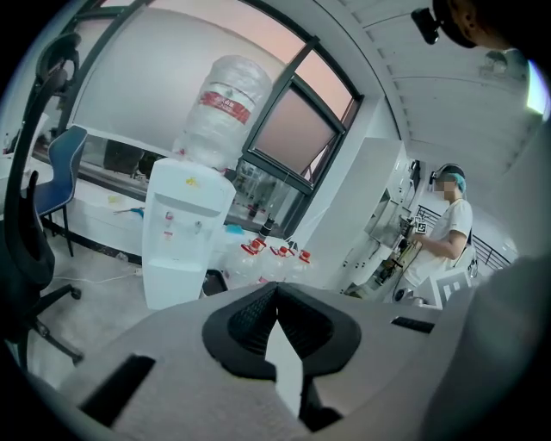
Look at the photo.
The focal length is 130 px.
From the camera, how far is pixel (157, 172) (inches)? Answer in JSON. -> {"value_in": 12.4}
Camera-wise, pixel (205, 251) or pixel (340, 137), which is closer? Answer in JSON. -> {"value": "pixel (205, 251)"}
Find the depth of pixel (212, 170). Use inches. Answer in JSON. -> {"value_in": 18.6}
Which lies at a shorter distance from the camera: pixel (259, 326) or pixel (362, 277)? Answer in JSON. -> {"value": "pixel (259, 326)"}
What depth would a depth sensor at the camera report for pixel (348, 170) (inches)? Answer in JSON. -> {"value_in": 47.6}
Straight-line distance, pixel (340, 137) to pixel (212, 170) (inches)? Answer in JSON. -> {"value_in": 60.9}
